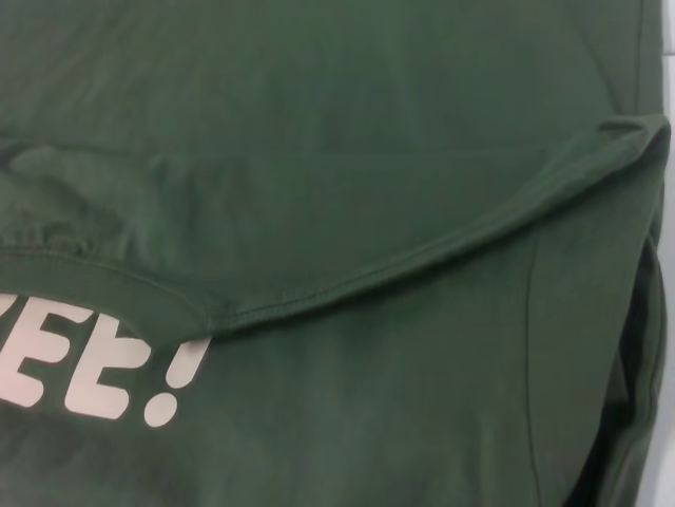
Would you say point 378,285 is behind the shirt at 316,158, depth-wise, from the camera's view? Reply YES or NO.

NO

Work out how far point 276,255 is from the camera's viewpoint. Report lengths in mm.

~266 mm

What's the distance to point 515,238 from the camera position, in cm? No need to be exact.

~24 cm

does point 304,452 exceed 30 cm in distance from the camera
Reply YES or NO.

NO

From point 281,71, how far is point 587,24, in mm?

~146 mm

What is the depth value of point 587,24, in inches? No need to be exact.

~11 in

